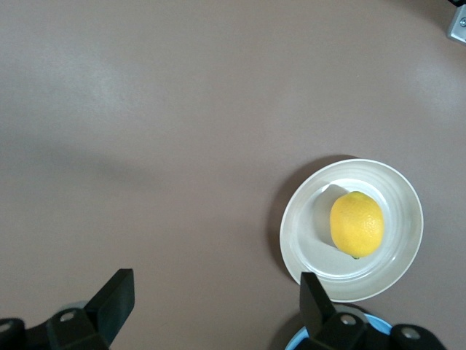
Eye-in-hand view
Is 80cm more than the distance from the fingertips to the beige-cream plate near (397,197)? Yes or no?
yes
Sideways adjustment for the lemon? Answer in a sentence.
The off-center distance of the lemon from the gripper centerline is 15.2cm right.
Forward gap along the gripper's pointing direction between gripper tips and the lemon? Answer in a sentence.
Counting only the direction the gripper points, the lemon is ahead of the jaw tips by 16.7cm.
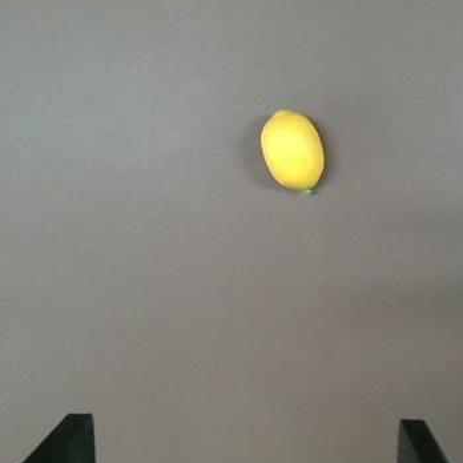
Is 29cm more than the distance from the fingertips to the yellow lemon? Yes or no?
no
